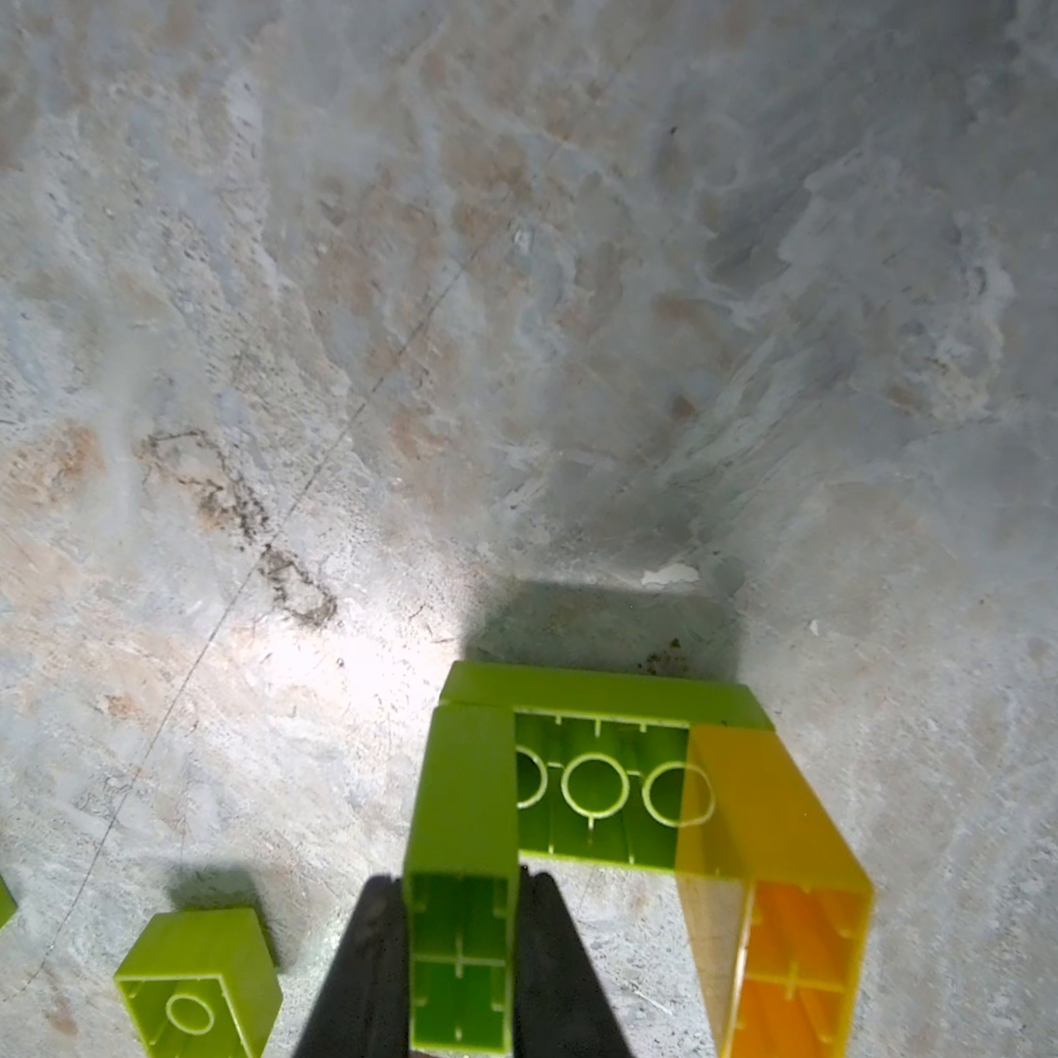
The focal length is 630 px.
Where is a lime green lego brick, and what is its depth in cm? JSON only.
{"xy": [199, 985], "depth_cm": 16.3}
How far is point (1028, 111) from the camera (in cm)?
10.3
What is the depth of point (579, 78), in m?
0.108
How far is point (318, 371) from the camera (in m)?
0.129
